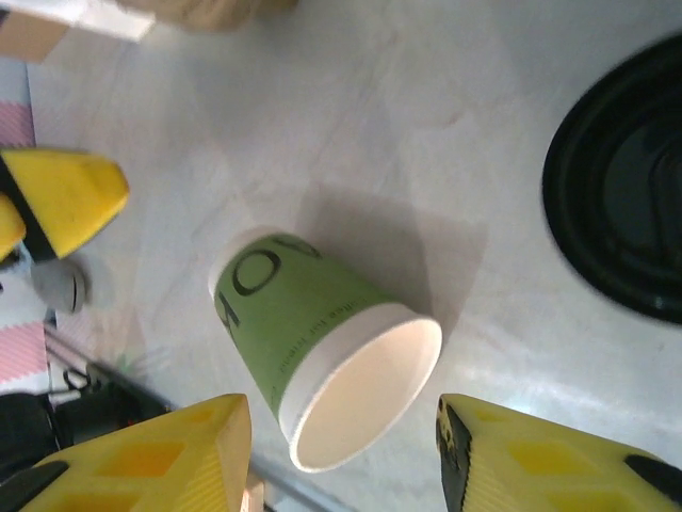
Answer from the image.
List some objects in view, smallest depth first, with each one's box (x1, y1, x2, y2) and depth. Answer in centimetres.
1. black plastic lid: [542, 35, 682, 323]; 15.2 cm
2. green paper cup: [209, 227, 442, 473]; 15.9 cm
3. brown object: [0, 12, 69, 62]; 48.3 cm

